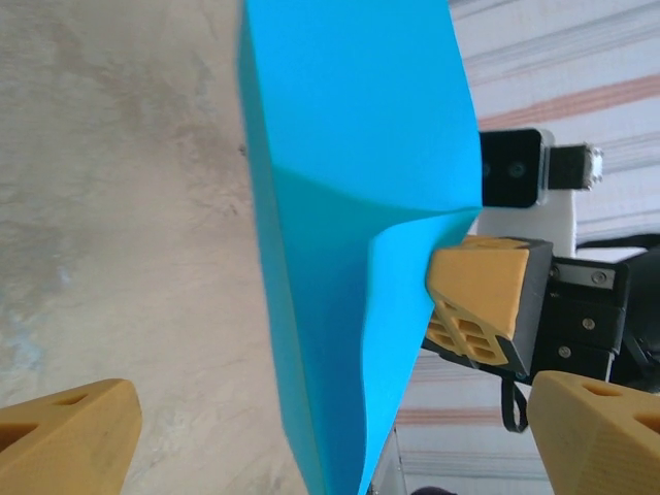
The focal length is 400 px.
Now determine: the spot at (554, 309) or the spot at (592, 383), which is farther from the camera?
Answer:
spot at (554, 309)
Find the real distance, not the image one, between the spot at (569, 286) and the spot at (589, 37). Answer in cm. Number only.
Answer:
63.5
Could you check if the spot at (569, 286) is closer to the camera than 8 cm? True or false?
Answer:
false
